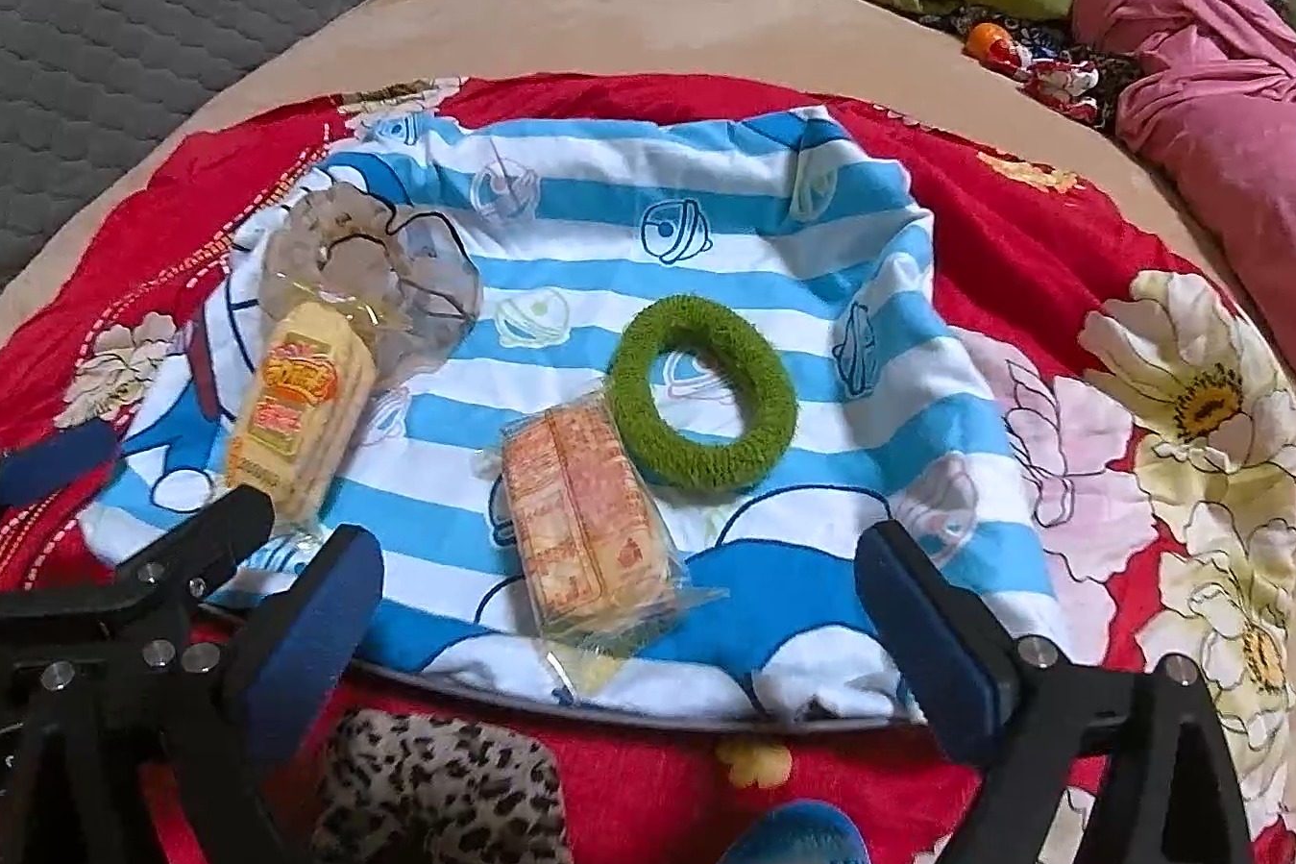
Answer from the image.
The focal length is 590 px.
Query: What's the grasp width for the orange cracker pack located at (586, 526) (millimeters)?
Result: 42mm
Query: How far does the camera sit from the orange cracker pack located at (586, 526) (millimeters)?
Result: That's 162mm.
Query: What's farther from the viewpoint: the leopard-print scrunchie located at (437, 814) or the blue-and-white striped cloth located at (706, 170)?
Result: I'd go with the blue-and-white striped cloth.
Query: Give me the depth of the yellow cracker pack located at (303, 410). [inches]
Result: About 7.2in.
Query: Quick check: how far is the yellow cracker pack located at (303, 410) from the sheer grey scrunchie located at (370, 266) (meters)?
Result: Around 0.068m.
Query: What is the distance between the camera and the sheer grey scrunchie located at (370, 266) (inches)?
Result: Roughly 8.7in.
